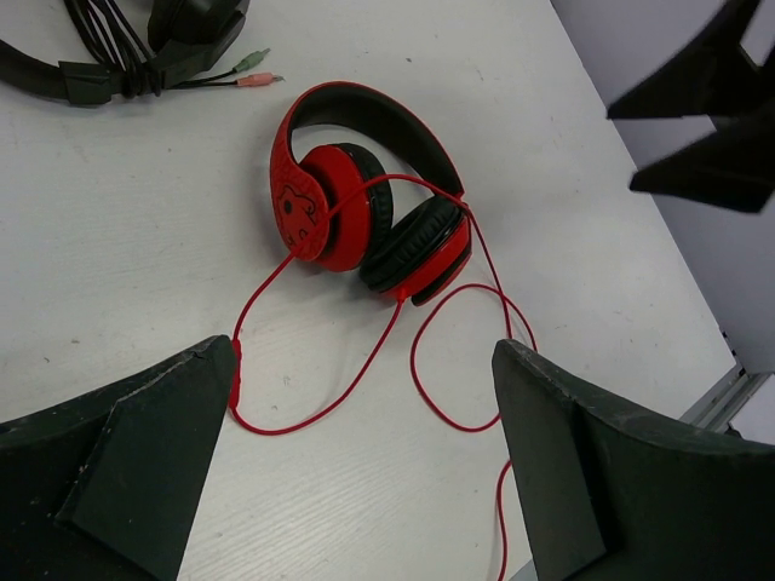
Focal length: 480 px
To wedge a folded napkin into the gap between the black headset at (133, 56) and the headphones at (363, 199), which side of the black headset at (133, 56) should it go against, from the camera's view: left or right?
[1] right [2] left
Answer: 1
Sweeping your gaze up the frame from its lower edge, which would you notice first, the headphones at (363, 199) or the black headset at (133, 56)?
[1] the headphones [2] the black headset
Answer: 1
When the headphones at (363, 199) is spotted after the black headset at (133, 56) during a straight side-to-side glance across the photo, toward which side, right or left, is the glance moving?
[1] right [2] left
Answer: 1
